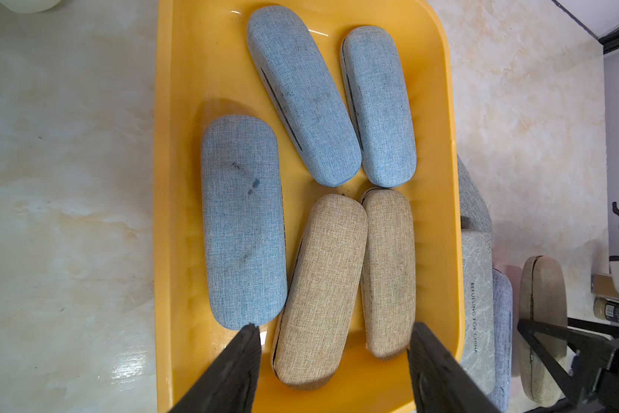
Need the left-right offset of the yellow tray at (209, 86) wrt the fingertips.
[a] 104 mm right [b] 104 mm left
Answer: b
Need the left-right offset of the blue case at (244, 237) wrt the fingertips.
[a] 64 mm right [b] 64 mm left
Answer: b
Need the left-right offset of the tan oval fabric case at (314, 321) wrt the fingertips. Use millimetres. No need to be exact.
Answer: 12 mm left
How far does the arm still need to advance before the fingertips are even with the tan oval fabric case at (314, 321)?
[a] 80 mm [b] 119 mm [c] 177 mm
Answer: a
Along the direction of approach, how far does the yellow tray at (209, 86) lie ahead of the tips?
[a] 97 mm [b] 174 mm [c] 54 mm [d] 30 mm
Answer: b
Along the gripper's forward direction, how far do the fingertips have left to the blue case at (244, 237)?
[a] 94 mm [b] 47 mm
Answer: a
